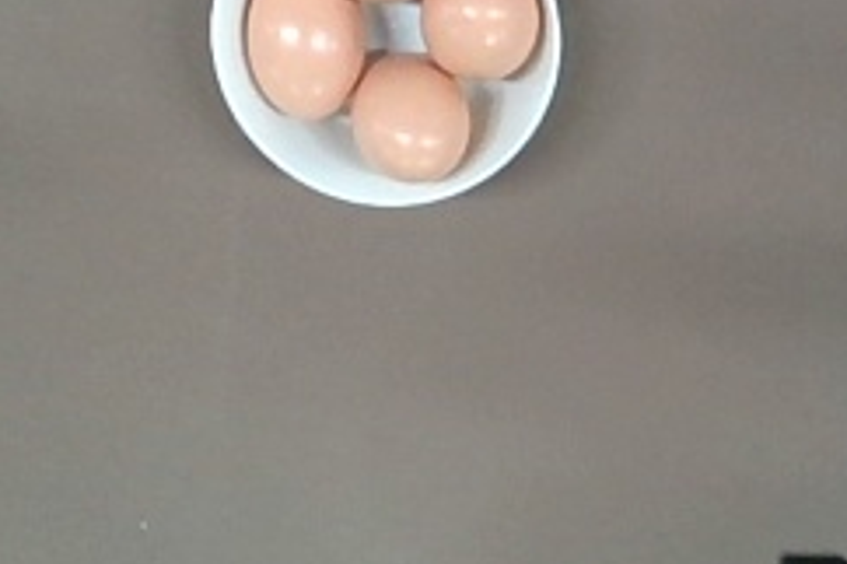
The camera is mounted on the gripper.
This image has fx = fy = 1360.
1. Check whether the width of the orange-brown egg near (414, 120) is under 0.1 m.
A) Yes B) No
A
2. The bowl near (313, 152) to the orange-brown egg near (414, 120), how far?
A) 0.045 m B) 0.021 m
A
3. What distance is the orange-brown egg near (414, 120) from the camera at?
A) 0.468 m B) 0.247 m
A
